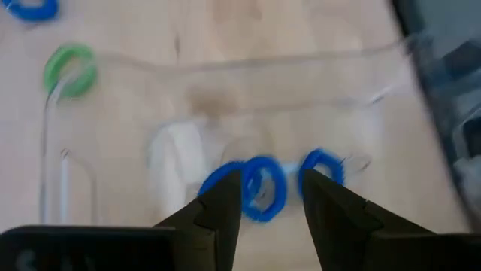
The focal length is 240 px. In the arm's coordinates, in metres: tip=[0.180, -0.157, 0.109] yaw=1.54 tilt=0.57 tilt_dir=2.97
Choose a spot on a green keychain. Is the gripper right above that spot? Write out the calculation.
Green keychain: at (69, 51)
Where the gripper would land: (242, 186)
Gap right in the picture ≈ -0.171 m
Gap up in the picture ≈ 0.130 m
Picture right, in the arm's axes = (cos(yaw), sin(yaw)) = (cos(1.54), sin(1.54)) = (0.031, 1.000)
Picture up, in the arm's axes = (-sin(yaw), cos(yaw)) = (-1.000, 0.031)
Move = gap right × picture right + gap up × picture up = -0.171 × (0.031, 1.000) + 0.130 × (-1.000, 0.031) = (-0.135, -0.167) m
Target = tip + move = (0.180, -0.157) + (-0.135, -0.167) = (0.045, -0.324) m
Length of the move = √((-0.135)² + (-0.167)²) = 0.215 m
Lined up (within 0.02 m)? 0.215 ≥ 0.02, so no
